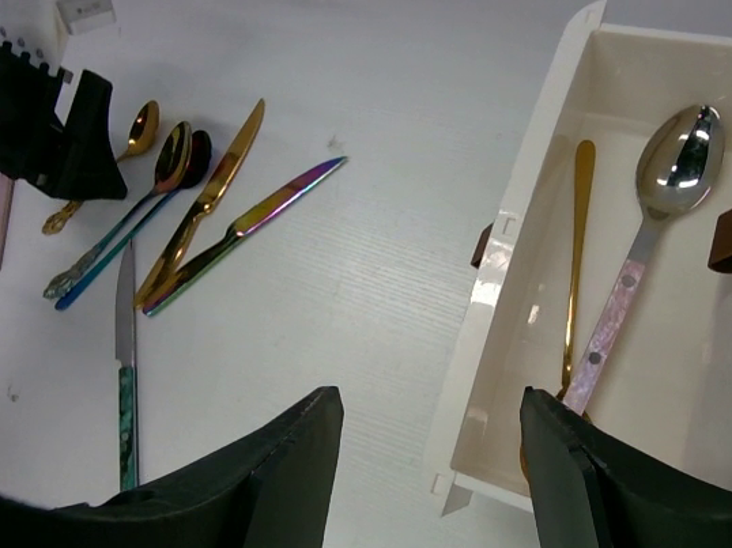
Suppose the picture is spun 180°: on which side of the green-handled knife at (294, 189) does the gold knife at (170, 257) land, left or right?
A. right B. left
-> A
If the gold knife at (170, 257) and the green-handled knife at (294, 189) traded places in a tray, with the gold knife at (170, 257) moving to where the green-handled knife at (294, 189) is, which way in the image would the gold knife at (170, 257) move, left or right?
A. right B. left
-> A
